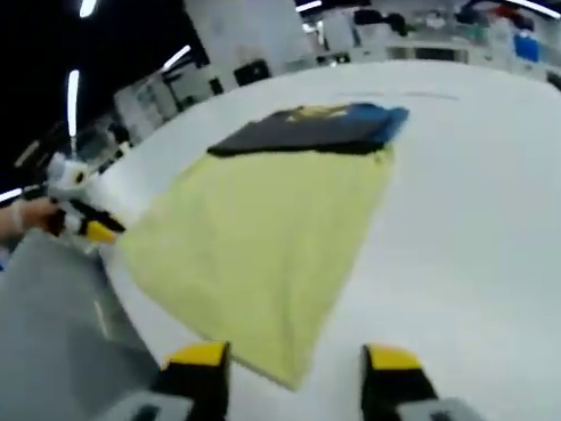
(1) Is point <129, 221> more in the foreground than point <476, 203>? True or false?
Solution: false
(2) Is point <177, 195> more in the foreground than point <164, 169>? True or false?
Solution: true
(3) Is point <474, 215> more in the foreground than point <111, 285>? True or false?
Solution: true
